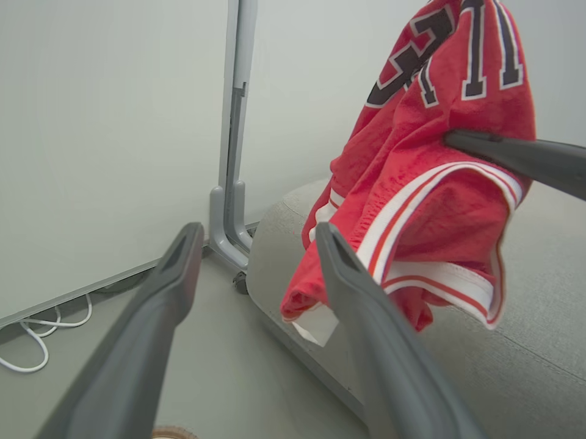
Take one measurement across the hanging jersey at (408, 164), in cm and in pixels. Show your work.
Actual size ≈ 12.1 cm
Edge pixels: (343, 150), (527, 191)
Size in the image = √((527 - 343)² + (191 - 150)²) = 189 px
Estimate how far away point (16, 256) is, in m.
0.52
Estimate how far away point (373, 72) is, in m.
1.05
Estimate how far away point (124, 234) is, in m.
0.66
